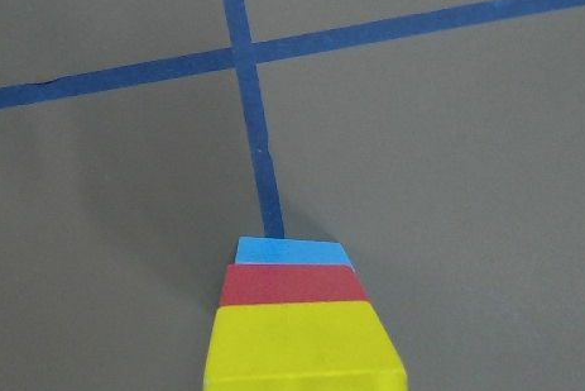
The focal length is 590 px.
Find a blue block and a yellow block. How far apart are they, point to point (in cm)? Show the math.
Blue block: pixel (255, 251), depth ≈ 26.3 cm
Yellow block: pixel (302, 368), depth ≈ 15.6 cm
Offset across the image ≈ 1.9 cm
Depth offset = 26.3 - 15.6 = 10.7 cm
Straight-line distance = √(offset across the image² + depth offset²) = √(1.9² + 10.7²) = 10.9 cm
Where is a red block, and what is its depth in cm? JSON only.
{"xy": [249, 289], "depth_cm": 21.0}
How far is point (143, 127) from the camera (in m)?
0.28
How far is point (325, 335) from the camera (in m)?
0.17
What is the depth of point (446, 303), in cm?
29.3
